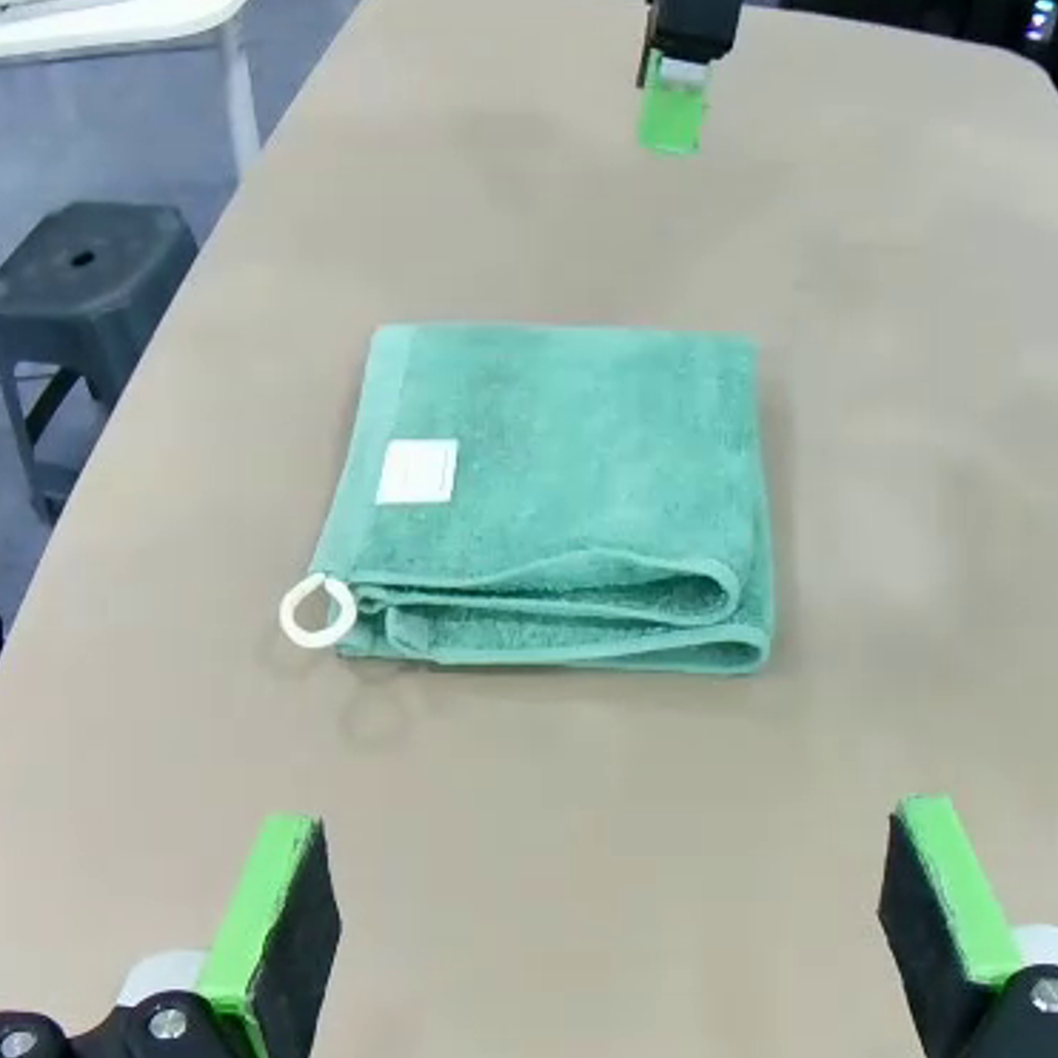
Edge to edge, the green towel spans 182 millimeters.
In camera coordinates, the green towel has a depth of 434 millimeters.
